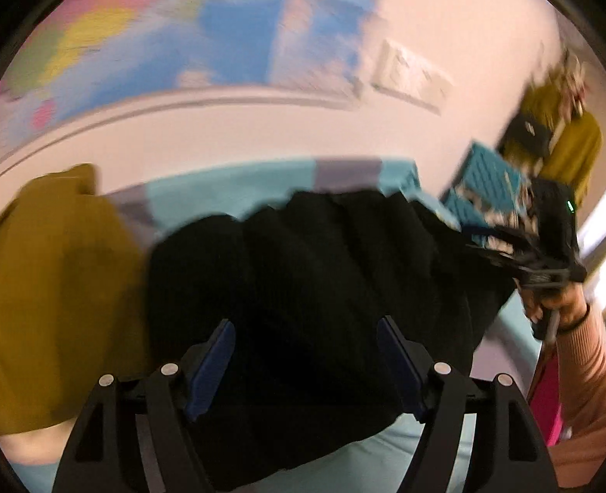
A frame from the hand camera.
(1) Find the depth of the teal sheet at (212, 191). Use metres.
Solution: Depth: 0.293 metres.
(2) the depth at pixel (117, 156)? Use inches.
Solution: Estimated at 8.0 inches.
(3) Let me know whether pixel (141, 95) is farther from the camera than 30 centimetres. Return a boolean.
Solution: False
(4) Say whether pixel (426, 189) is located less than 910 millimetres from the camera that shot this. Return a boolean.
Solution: True
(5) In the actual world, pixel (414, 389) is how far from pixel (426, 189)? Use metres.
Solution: About 0.716 metres apart.
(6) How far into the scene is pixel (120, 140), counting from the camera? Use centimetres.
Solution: Its depth is about 19.3 centimetres.
